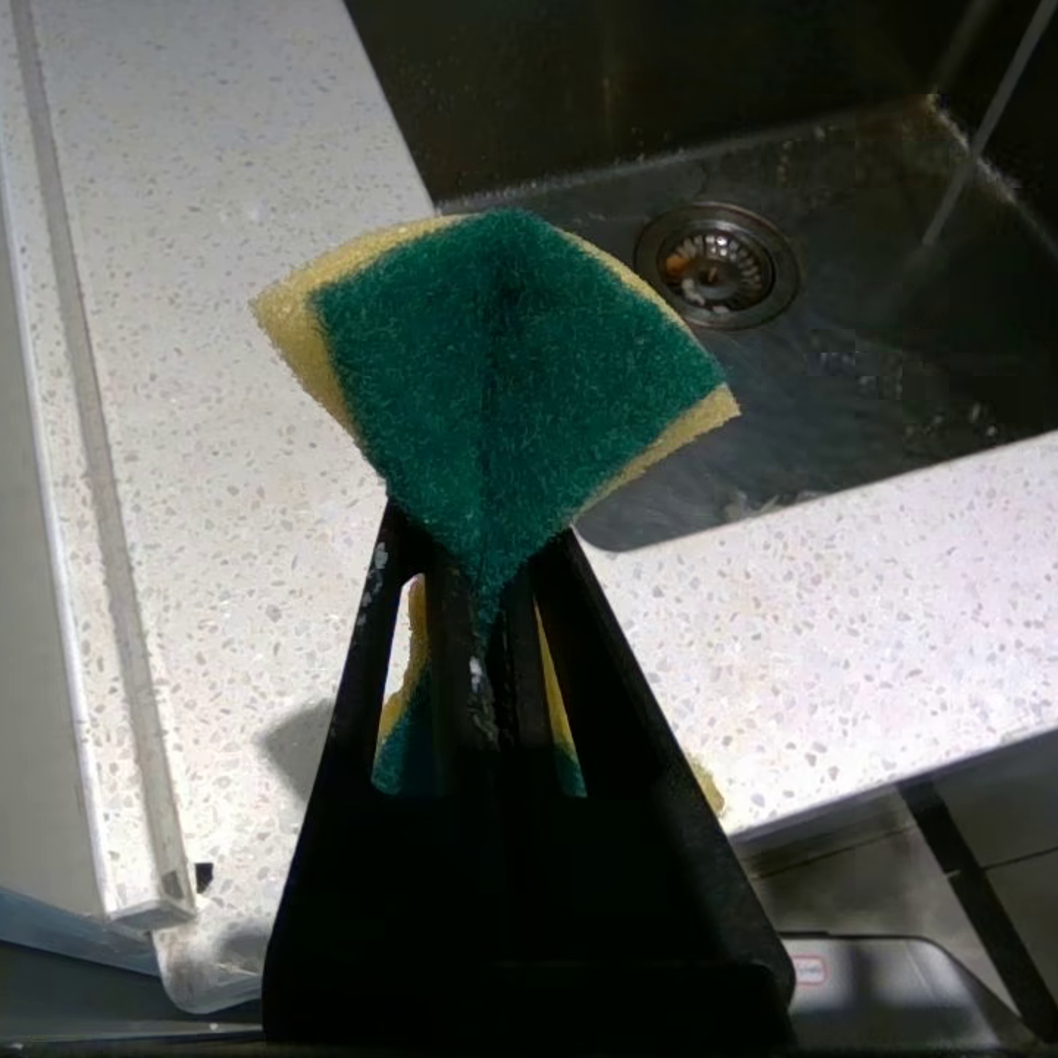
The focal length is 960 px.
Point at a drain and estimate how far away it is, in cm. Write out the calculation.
Location: (714, 259)
Edges: (668, 213), (774, 315)
Apparent size = √((774 - 668)² + (315 - 213)²) = 147 px
True size ≈ 11.2 cm
Distance from the camera = focal length · true size / apparent size = 960 · 11.2 / 147 = 73.1 cm
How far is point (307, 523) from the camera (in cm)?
34.3
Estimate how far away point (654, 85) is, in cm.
67.9
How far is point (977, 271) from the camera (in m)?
0.688
